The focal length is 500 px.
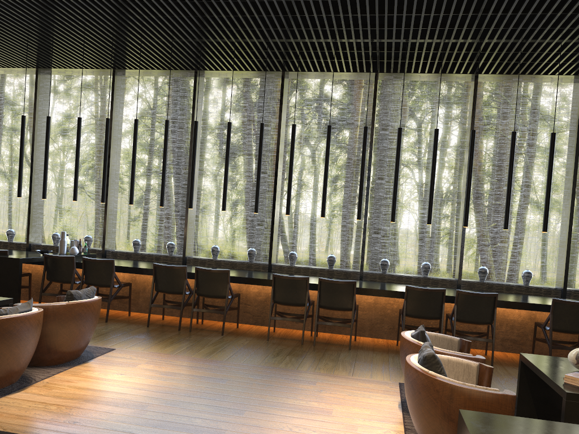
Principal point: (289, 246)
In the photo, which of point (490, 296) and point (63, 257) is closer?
point (490, 296)

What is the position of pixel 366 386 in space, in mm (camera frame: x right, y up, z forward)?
(706, -1279, 4582)

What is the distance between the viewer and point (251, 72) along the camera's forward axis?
8.25 meters

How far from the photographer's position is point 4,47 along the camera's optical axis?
26.1 ft

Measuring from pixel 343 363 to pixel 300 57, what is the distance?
455cm

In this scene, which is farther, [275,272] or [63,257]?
[275,272]

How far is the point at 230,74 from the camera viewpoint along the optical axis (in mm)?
8354

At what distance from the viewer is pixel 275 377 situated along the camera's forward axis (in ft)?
15.2

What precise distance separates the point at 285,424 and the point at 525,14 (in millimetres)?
5119

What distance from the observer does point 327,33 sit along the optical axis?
702cm

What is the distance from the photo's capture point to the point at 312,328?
21.6 ft

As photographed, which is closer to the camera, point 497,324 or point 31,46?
point 497,324

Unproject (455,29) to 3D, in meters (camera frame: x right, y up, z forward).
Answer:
(2.00, 2.62, 6.03)

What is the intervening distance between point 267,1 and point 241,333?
3993 millimetres

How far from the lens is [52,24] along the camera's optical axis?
678cm

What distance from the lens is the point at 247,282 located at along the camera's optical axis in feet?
22.0

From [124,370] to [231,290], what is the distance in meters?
2.12

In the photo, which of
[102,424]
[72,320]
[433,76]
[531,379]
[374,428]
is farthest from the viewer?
[433,76]

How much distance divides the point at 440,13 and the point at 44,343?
5.34 meters

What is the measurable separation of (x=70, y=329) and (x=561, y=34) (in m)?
6.31

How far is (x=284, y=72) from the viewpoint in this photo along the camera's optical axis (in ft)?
26.7

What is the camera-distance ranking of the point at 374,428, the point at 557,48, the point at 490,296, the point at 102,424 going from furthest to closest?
1. the point at 557,48
2. the point at 490,296
3. the point at 374,428
4. the point at 102,424

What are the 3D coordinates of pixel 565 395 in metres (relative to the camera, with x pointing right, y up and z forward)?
(1.67, -0.90, 3.02)
